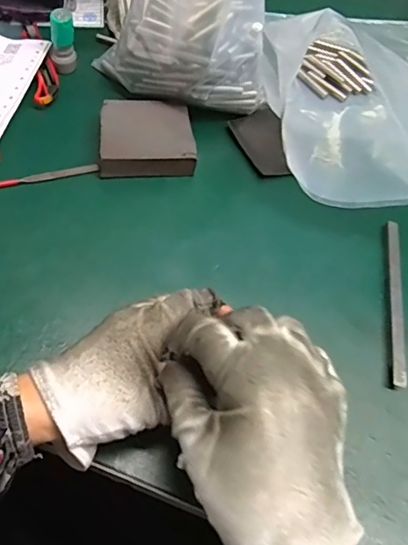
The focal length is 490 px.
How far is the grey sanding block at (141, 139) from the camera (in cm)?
43.4
